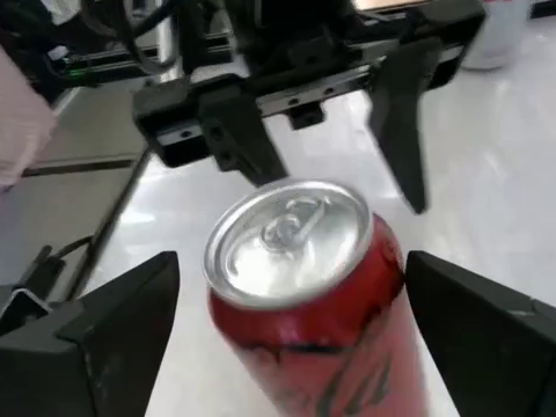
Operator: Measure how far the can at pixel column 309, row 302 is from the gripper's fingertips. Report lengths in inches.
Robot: approximately 0.9 inches
